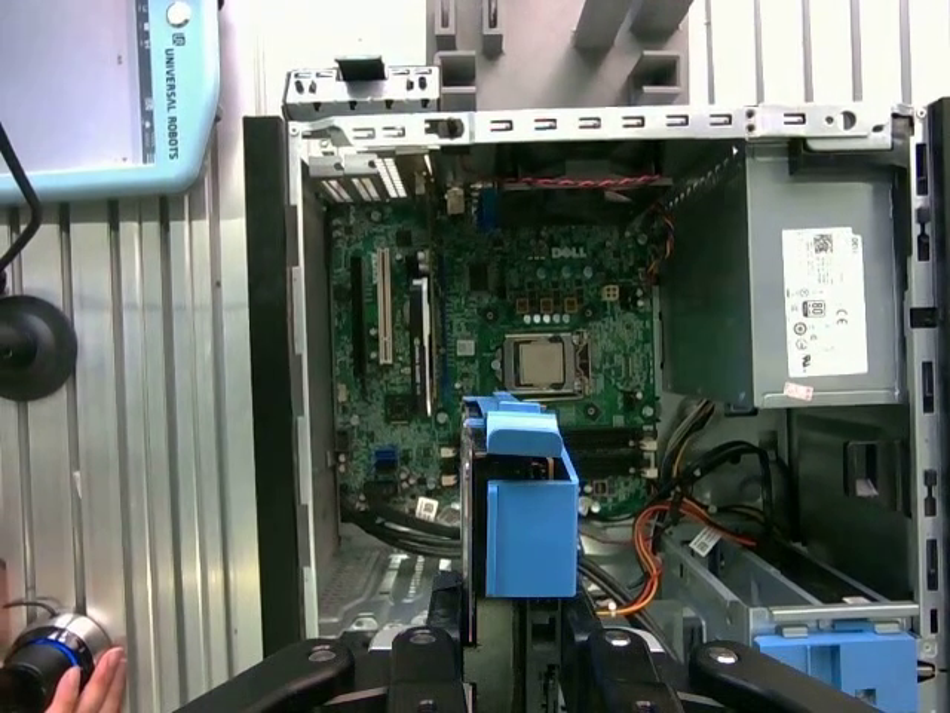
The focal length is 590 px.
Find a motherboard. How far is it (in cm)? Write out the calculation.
Location: (453, 305)
Edges: (335, 361), (653, 352)
Span in pixels = sqrt((653 - 335)^2 + (361 - 352)^2) = 318 px
Physical span: about 24.1 cm
Distance = focal length * physical span / span in pixels = 590 * 24.1 / 318 = 44.7 cm
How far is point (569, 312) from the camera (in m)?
0.445
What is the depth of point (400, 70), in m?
0.335
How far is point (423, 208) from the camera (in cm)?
44.2
